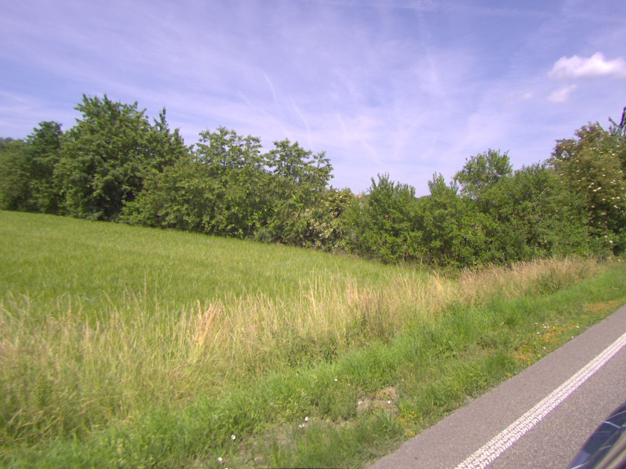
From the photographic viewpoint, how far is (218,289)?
9980 mm

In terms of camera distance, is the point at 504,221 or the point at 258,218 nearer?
the point at 504,221

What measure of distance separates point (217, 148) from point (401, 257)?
40.5ft

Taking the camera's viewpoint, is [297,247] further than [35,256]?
Yes

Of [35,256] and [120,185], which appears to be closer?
[35,256]

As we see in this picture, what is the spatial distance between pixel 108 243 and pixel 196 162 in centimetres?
818

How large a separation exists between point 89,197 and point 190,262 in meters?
17.5

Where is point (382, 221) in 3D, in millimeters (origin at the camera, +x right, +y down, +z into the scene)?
(3629, -639, 20317)

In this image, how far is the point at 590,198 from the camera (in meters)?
18.7

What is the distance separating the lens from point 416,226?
20106 mm

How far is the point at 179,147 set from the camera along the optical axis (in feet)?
101

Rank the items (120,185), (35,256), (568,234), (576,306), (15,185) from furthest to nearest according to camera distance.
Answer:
(15,185) → (120,185) → (568,234) → (35,256) → (576,306)

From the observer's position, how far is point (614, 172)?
19251 mm

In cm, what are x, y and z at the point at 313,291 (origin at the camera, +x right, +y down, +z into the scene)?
(0, 166, 1173)

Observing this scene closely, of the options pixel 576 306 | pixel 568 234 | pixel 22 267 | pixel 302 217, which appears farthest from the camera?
pixel 302 217

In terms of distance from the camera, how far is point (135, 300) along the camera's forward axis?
8342 mm

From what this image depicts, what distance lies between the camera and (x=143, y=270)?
11.4 m

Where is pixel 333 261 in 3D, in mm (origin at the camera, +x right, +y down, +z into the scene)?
(945, 1227, 18510)

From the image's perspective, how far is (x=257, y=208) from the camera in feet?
75.5

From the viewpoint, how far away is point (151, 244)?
18.6m

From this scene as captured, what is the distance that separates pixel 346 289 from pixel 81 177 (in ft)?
72.2

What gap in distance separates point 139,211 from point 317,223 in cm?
1388

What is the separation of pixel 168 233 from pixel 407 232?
1351cm
